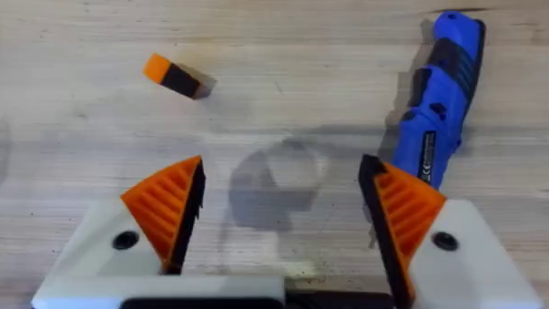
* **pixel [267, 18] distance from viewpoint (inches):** 12.9
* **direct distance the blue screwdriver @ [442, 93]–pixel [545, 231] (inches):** 6.9
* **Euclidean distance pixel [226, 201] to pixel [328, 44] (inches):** 7.3
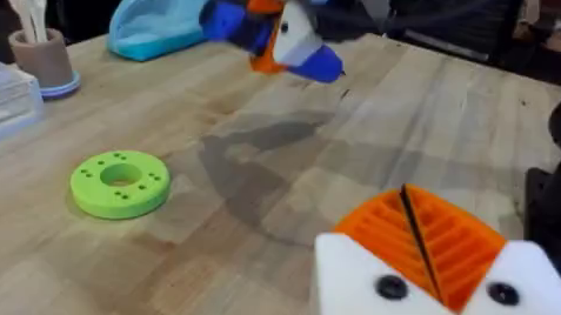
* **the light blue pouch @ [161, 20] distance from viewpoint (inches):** 27.6
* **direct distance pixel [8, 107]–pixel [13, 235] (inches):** 7.5
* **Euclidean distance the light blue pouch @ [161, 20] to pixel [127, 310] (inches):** 20.2
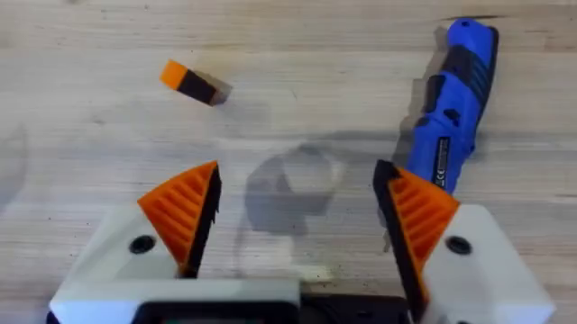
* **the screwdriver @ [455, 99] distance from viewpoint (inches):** 11.3
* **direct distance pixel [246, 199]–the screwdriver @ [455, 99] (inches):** 8.5
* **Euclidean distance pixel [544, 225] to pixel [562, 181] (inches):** 1.8
